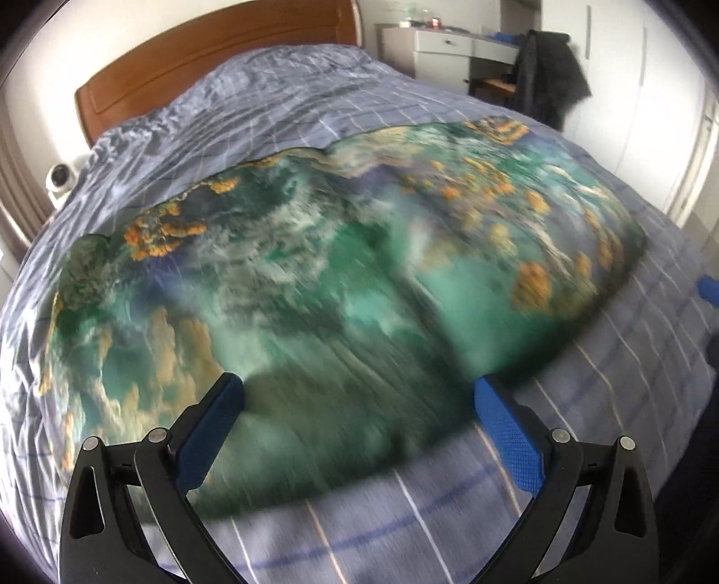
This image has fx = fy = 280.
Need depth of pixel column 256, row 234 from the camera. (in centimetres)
18.0cm

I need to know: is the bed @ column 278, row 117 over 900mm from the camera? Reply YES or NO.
NO

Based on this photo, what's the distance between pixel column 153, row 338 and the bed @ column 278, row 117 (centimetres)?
58.3cm

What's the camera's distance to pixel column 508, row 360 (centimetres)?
11.9cm

